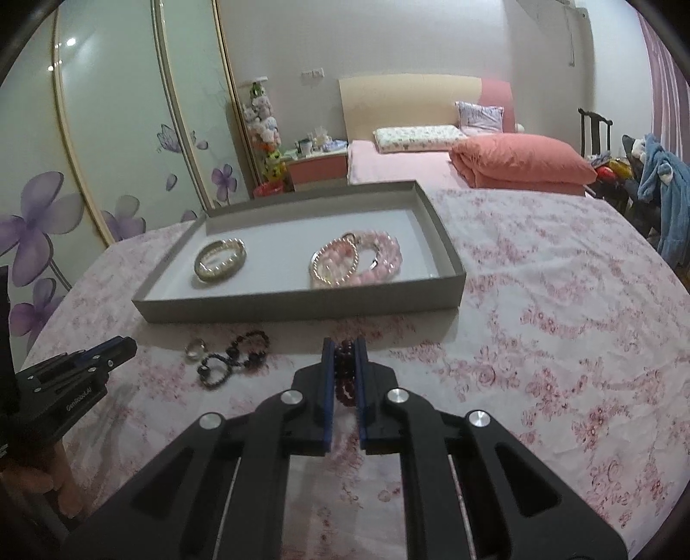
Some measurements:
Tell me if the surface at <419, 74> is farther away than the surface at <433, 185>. yes
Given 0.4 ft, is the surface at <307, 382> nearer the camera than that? yes
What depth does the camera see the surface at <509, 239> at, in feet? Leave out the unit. 0.8
